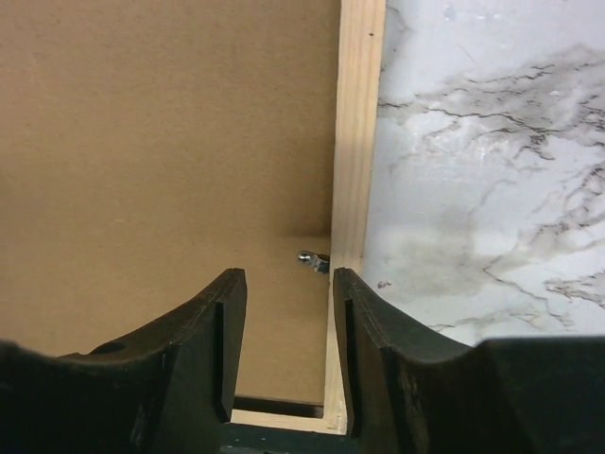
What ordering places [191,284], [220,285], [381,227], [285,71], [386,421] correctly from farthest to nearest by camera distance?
[191,284], [381,227], [285,71], [220,285], [386,421]

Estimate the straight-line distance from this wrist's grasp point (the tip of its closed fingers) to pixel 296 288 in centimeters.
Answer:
5.0

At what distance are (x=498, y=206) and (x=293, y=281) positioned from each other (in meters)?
0.105

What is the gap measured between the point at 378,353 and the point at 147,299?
0.593 feet

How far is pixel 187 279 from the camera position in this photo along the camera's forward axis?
8.06 inches

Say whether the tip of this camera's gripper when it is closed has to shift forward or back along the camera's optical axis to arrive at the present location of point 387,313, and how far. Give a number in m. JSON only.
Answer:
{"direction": "back", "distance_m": 0.054}

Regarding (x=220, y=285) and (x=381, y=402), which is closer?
(x=381, y=402)

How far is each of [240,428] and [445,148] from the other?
21.1 cm

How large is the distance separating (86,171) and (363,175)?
0.136 metres

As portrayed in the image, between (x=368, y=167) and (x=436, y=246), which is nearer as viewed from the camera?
(x=368, y=167)

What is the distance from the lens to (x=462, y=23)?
135 millimetres

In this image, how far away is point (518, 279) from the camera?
185mm

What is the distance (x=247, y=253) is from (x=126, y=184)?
0.069 meters

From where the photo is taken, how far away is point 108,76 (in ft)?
0.522

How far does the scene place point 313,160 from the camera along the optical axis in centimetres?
16.6

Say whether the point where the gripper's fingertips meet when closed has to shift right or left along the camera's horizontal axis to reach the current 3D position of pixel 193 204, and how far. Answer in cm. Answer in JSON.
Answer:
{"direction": "left", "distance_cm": 5.0}

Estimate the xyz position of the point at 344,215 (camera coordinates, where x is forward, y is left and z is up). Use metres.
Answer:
(0.169, -0.018, 0.006)

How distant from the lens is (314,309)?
7.94 inches

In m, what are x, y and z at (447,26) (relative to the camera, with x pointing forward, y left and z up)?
(0.136, -0.053, 0.075)

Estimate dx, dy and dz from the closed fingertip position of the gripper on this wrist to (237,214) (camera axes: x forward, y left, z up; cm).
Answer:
(3.4, 2.7, 2.7)

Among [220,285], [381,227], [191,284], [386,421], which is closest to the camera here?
[386,421]

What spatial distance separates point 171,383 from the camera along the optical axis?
6.6cm

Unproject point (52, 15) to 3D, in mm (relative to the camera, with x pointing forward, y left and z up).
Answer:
(150, 103, 87)

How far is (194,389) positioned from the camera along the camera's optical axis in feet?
0.260

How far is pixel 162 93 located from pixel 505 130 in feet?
0.479

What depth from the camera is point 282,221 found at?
0.182m
